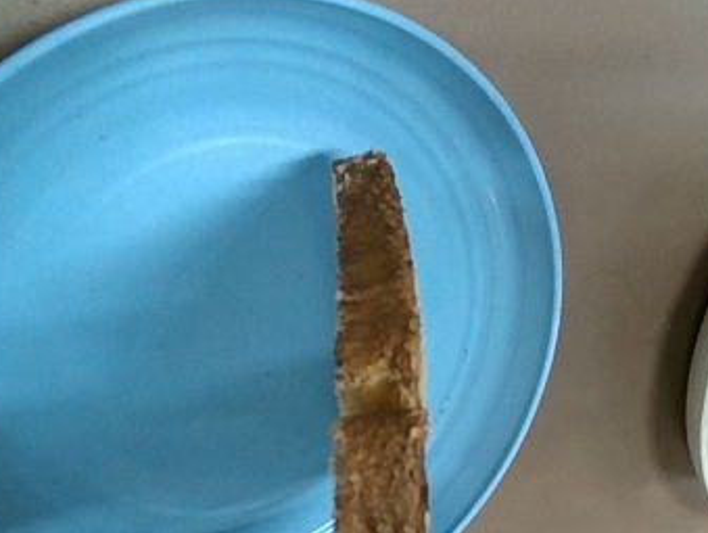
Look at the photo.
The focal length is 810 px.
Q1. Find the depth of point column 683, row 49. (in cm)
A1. 29.6 centimeters

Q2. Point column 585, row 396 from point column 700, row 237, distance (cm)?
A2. 8.4 centimeters

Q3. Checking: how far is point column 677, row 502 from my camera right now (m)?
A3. 0.382 meters

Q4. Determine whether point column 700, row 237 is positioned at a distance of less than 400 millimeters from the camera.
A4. yes

